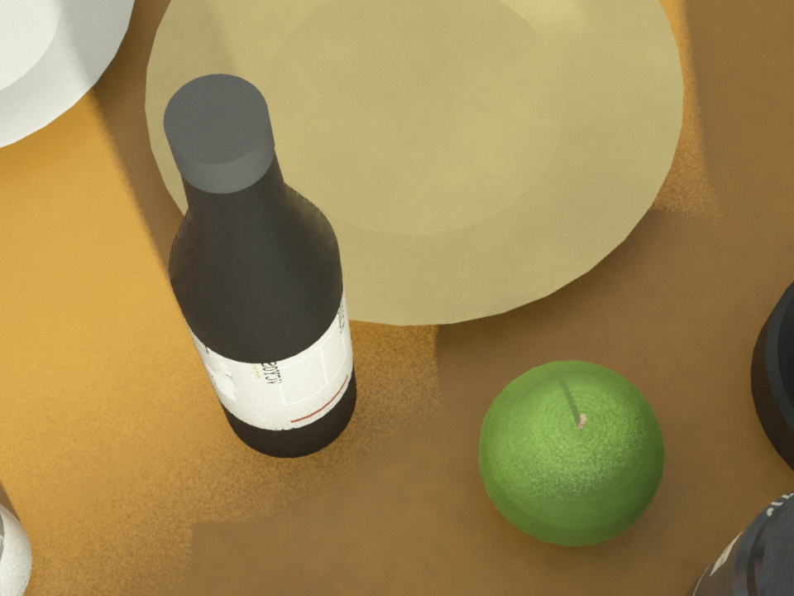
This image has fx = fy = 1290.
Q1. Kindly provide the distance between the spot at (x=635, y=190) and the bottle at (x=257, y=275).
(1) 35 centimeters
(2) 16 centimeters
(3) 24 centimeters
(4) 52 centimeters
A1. (3)

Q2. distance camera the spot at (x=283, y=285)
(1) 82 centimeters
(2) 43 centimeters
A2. (2)

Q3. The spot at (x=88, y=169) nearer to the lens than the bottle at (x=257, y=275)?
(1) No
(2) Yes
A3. (1)

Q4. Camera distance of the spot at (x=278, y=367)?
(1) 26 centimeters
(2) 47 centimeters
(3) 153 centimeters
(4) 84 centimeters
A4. (2)

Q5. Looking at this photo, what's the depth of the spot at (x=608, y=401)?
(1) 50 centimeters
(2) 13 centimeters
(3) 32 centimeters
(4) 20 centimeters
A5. (1)

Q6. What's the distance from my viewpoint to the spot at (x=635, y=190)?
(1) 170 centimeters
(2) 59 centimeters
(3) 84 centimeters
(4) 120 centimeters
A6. (2)

